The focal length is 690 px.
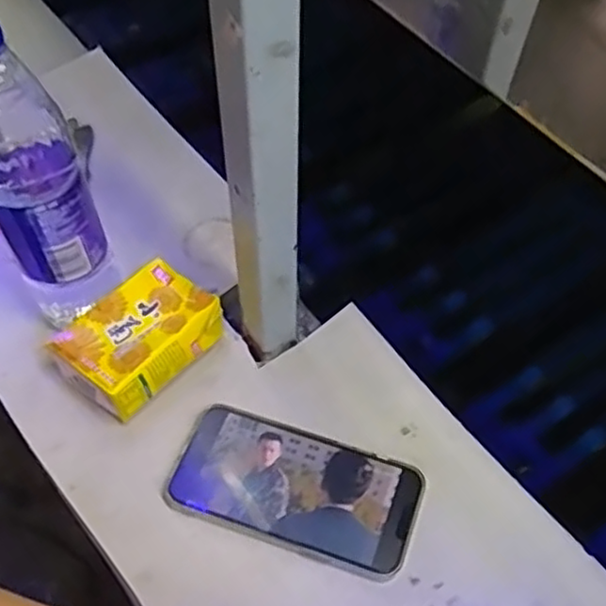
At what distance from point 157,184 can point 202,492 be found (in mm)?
294

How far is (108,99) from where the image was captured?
69.4 cm

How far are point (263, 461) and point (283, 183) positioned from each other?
183 millimetres

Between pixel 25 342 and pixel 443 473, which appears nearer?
pixel 443 473

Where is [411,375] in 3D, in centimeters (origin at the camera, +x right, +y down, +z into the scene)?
(8.0, 5.4, 50.1)

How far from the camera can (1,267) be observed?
57.4cm

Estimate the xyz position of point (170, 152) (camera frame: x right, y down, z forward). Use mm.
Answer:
(-117, -130, 640)

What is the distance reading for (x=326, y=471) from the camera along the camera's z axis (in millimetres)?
451

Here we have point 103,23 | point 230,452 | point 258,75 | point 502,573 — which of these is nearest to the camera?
point 258,75

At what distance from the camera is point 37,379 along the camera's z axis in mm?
506

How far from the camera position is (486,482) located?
456 mm

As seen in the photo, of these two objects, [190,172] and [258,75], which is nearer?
[258,75]

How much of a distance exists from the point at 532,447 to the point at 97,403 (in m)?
0.349

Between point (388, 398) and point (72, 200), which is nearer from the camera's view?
point (72, 200)

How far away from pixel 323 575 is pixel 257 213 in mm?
226

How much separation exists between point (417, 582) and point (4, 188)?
0.361 m

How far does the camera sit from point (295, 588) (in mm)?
411

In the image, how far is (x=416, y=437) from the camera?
18.88 inches

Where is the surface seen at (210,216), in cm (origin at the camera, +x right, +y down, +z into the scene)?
(-7.8, -7.1, 60.3)

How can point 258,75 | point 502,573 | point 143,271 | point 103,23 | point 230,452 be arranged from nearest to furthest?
point 258,75, point 502,573, point 230,452, point 143,271, point 103,23

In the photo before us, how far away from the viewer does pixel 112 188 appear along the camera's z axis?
61.4cm

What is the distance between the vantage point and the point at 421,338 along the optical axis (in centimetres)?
61.6

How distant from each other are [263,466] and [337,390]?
0.273 feet
